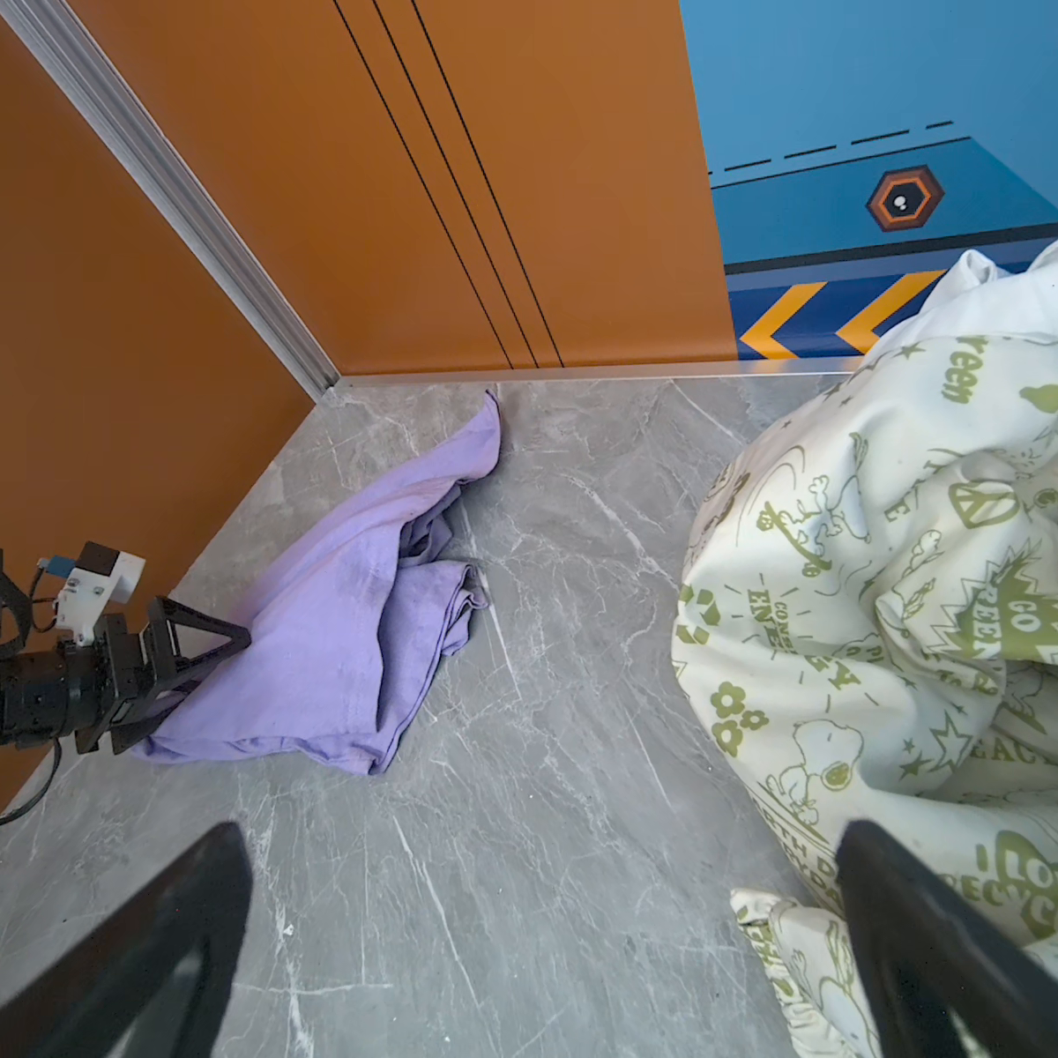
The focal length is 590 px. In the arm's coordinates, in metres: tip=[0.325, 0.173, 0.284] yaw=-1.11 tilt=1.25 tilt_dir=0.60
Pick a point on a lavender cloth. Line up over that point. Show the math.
Lavender cloth: pixel (353, 614)
Where the gripper would land: (758, 1018)
Error right in the image ≈ -0.253 m
Error up in the image ≈ 0.246 m
Image right, in the arm's axes = (cos(yaw), sin(yaw)) = (cos(-1.11), sin(-1.11)) = (0.445, -0.896)
Image up, in the arm's axes = (-sin(yaw), cos(yaw)) = (0.896, 0.445)
Move = error right × image right + error up × image up = -0.253 × (0.445, -0.896) + 0.246 × (0.896, 0.445) = (0.108, 0.336) m
Target = tip + move = (0.325, 0.173) + (0.108, 0.336) = (0.433, 0.509) m
Length of the move = √(0.108² + 0.336²) = 0.353 m
Lined up before the move (within 0.02 m)? 0.353 ≥ 0.02, so no
